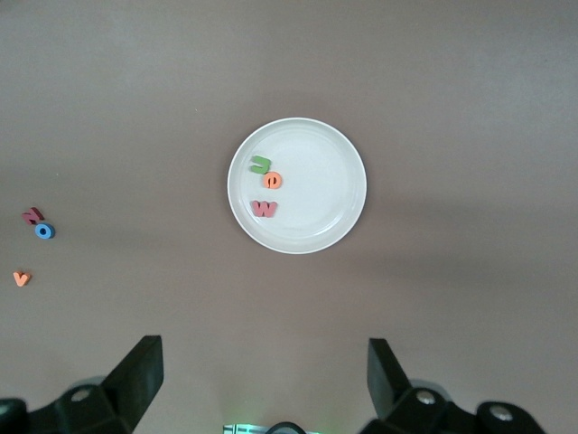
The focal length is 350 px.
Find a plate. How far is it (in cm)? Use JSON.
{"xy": [320, 196], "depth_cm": 52.3}
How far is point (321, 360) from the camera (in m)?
0.610
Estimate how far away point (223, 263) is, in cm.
56.4
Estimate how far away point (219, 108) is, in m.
0.496
